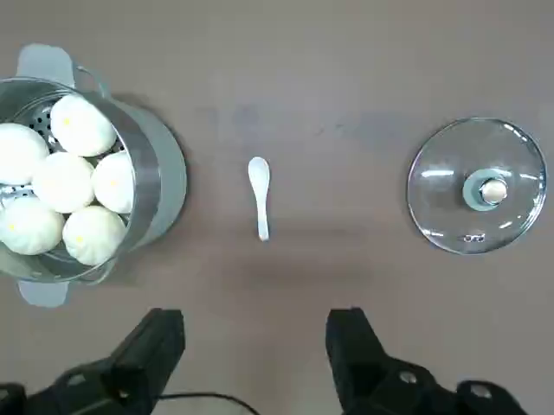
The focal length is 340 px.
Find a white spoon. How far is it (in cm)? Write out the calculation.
Pixel: (258, 168)
Edge pixels: (256, 156), (268, 238)
Size in the image = √((268 - 256)² + (238 - 156)²) = 83 px
Real size ≈ 14.5 cm
Depth = focal length × real size / size in the image = 340 × 14.5 / 83 = 59.4 cm
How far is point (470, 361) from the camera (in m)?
0.632
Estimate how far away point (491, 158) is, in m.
0.562
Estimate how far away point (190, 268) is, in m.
0.616
